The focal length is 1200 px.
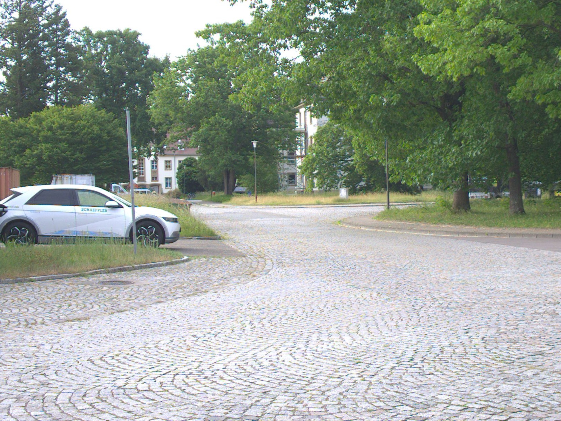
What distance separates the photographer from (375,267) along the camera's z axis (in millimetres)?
22703

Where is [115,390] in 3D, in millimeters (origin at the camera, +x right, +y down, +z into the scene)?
(-1226, 1325, 8934)

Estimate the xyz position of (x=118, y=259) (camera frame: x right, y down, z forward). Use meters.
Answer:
(-3.08, 0.93, 22.90)

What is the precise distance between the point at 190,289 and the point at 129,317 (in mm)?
4257

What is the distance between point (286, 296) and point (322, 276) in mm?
3737

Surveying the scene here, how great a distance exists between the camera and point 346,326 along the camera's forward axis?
12.9m

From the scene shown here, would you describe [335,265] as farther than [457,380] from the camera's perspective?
Yes

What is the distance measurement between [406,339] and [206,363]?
238 cm

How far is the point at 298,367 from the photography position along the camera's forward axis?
9.90 metres

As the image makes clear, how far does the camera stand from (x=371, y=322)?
13.0m

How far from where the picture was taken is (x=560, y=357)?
34.2 feet

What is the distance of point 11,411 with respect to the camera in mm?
8277

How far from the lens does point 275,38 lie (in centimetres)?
4854

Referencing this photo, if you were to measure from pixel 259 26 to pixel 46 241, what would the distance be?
2529cm

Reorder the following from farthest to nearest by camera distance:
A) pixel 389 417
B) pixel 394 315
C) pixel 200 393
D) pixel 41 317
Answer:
1. pixel 41 317
2. pixel 394 315
3. pixel 200 393
4. pixel 389 417

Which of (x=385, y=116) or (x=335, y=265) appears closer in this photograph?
(x=335, y=265)

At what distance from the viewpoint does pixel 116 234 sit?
2869cm

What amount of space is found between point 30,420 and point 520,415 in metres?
3.26

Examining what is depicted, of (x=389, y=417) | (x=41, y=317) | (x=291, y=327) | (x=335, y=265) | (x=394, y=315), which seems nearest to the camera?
(x=389, y=417)

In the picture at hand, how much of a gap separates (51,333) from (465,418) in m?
7.14

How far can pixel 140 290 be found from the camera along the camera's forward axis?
1943 cm

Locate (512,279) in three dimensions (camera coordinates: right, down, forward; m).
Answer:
(3.71, 1.09, 19.20)

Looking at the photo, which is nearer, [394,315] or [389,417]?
[389,417]
